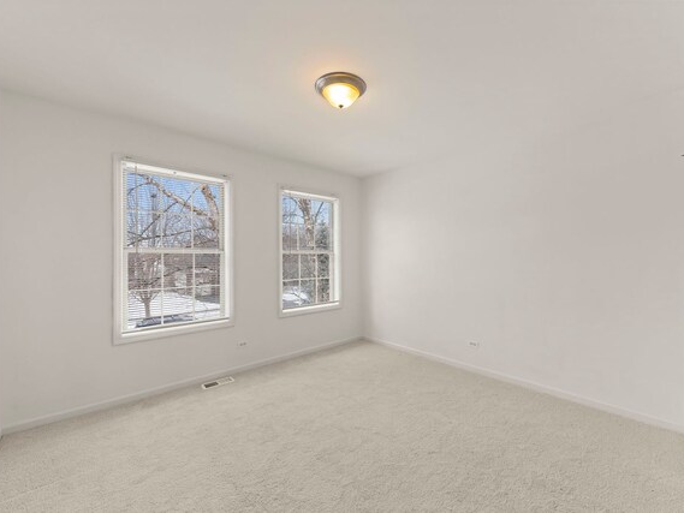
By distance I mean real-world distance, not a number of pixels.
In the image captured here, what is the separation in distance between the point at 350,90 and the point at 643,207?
2.52 metres

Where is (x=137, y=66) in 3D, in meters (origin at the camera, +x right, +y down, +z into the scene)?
(-1.38, -1.29, 2.23)

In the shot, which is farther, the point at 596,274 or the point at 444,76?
the point at 596,274

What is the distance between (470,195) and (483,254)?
2.34 feet

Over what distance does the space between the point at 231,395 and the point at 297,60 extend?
292cm

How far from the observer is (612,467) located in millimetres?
2012

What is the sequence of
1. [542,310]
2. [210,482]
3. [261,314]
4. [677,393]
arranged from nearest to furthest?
[210,482] → [677,393] → [542,310] → [261,314]

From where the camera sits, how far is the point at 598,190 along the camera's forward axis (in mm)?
2805

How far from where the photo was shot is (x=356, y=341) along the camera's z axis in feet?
16.5

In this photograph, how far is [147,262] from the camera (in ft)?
10.8

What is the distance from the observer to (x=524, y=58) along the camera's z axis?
205 centimetres

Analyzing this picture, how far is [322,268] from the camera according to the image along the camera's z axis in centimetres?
487

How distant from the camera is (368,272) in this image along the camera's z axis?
5093 millimetres

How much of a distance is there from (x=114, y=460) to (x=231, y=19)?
281cm

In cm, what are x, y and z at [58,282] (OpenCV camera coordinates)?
(-235, 22, 275)

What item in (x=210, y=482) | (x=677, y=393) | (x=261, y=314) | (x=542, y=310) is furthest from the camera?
(x=261, y=314)

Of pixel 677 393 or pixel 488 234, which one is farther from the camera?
pixel 488 234

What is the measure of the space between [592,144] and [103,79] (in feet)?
13.1

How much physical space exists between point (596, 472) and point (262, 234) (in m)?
3.66

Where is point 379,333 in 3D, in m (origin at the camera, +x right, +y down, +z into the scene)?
(0.57, 1.17, 4.93)

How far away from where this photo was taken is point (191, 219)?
11.7 feet

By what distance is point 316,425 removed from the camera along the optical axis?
2.58 meters
